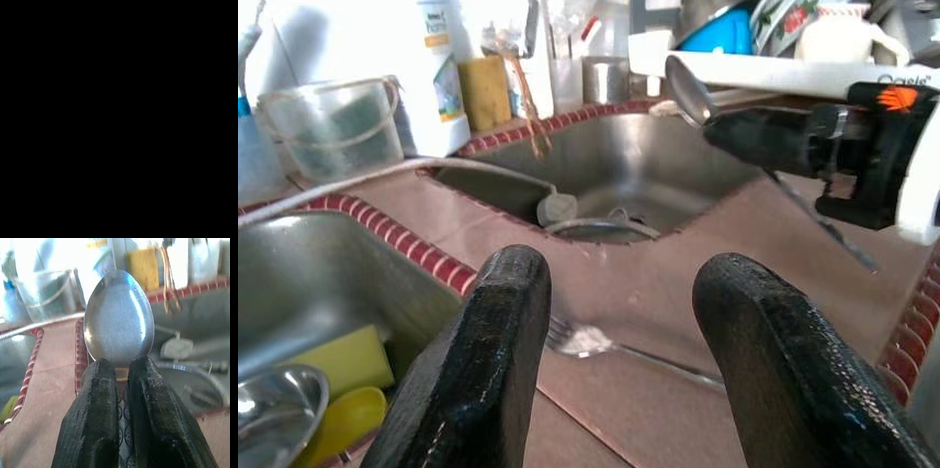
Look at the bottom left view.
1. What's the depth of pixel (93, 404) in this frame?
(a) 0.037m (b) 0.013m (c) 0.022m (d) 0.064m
d
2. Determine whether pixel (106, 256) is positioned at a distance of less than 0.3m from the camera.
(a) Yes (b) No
b
